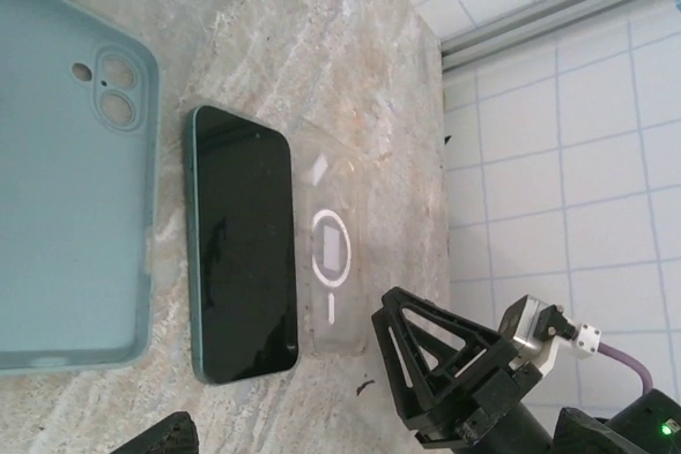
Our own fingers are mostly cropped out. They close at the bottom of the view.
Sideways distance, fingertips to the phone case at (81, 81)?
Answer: left: 12.6 cm
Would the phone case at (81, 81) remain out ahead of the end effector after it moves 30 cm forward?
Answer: no
